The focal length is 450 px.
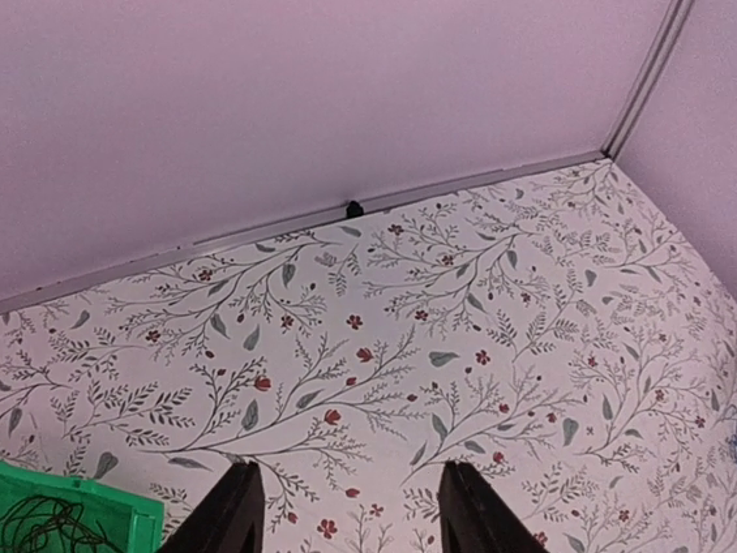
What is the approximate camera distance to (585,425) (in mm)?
425

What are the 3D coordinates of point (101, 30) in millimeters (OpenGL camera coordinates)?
(-216, 198, -276)

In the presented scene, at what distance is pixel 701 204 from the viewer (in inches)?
25.39

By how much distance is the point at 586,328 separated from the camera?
1.647 ft

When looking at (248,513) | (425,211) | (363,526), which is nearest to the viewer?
(248,513)

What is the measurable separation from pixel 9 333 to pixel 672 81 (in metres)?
1.062

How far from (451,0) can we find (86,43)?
35.9 cm

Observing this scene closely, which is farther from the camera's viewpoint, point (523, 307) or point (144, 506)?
point (523, 307)

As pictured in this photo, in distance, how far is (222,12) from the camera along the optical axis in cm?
31.8

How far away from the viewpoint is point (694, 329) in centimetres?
52.4

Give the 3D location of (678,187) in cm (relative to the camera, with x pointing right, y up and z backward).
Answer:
(57.9, 15.8, -67.8)

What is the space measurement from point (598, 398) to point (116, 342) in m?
0.526

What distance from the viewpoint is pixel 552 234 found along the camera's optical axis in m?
0.593

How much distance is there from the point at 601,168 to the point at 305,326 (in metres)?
0.610

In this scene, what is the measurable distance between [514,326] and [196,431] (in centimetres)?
35.6

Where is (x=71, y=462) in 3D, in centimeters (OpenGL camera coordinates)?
(-27.6, -17.8, -32.8)

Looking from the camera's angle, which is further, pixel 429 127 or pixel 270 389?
pixel 429 127

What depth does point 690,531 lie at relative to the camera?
1.155 ft

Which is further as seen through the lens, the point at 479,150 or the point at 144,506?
the point at 479,150

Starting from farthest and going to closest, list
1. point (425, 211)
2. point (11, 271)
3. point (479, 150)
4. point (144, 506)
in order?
point (479, 150) > point (425, 211) > point (11, 271) > point (144, 506)

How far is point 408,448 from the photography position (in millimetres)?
393

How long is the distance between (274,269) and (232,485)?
0.424 meters

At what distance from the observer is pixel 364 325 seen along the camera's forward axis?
1.530ft
